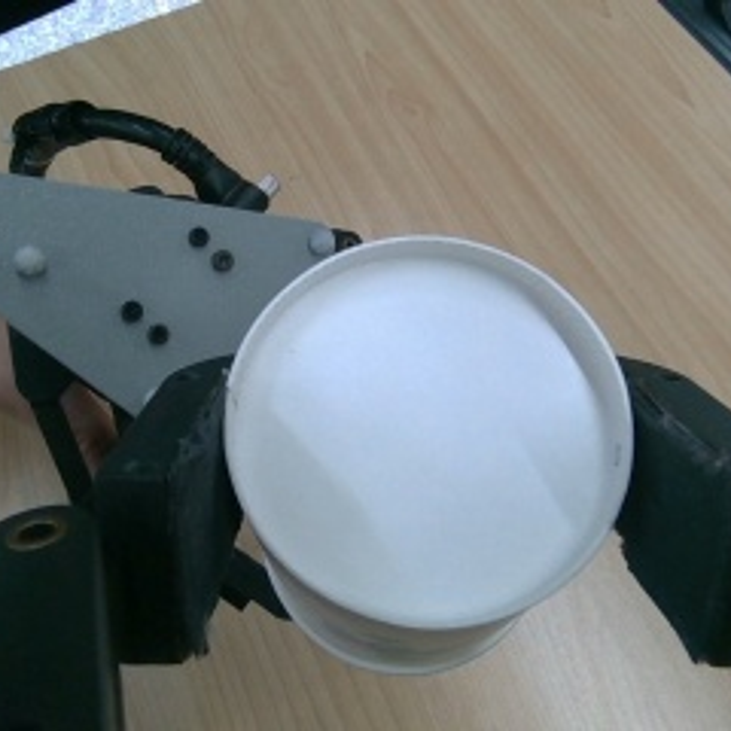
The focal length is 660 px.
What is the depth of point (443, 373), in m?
0.086
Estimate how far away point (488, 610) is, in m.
0.073
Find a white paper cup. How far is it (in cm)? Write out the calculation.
Pixel: (427, 421)
Endpoints: (250, 518), (618, 371)
Apparent span = √((618 − 250)² + (518 − 371)²) = 396 px
True span ≈ 4.9 cm
Distance = focal length × true span ÷ apparent span = 660 × 4.9 ÷ 396 = 8.2 cm
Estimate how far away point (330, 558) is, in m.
0.075
